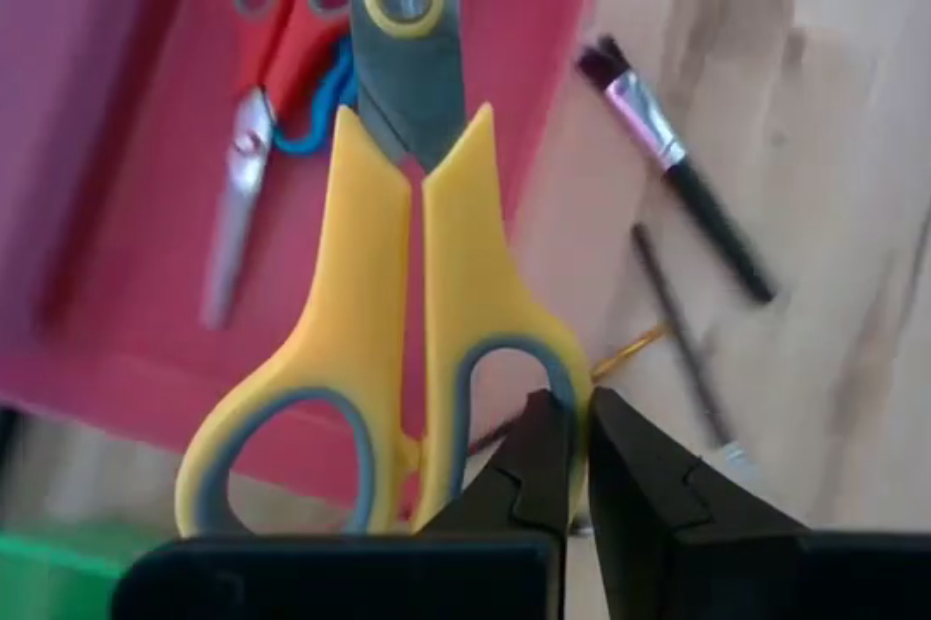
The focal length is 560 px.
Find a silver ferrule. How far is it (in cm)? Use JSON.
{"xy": [628, 93], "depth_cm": 24.6}
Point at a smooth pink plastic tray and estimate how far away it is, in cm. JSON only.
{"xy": [99, 92], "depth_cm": 22.6}
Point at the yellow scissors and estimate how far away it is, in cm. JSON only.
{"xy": [333, 364], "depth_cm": 9.0}
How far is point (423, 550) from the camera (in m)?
0.034
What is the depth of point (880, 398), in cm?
24.9
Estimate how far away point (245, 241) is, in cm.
24.4
